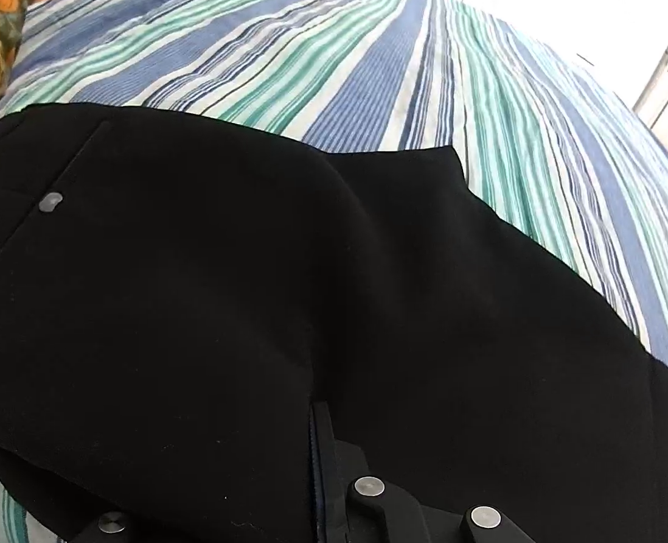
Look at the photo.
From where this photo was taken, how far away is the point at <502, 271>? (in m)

0.182 m.

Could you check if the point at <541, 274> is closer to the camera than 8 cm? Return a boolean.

False

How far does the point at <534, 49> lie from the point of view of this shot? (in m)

0.904 m.

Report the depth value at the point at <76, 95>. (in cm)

23.7 cm.

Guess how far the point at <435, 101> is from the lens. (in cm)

35.0 cm.

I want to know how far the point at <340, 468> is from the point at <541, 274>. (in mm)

166 mm.

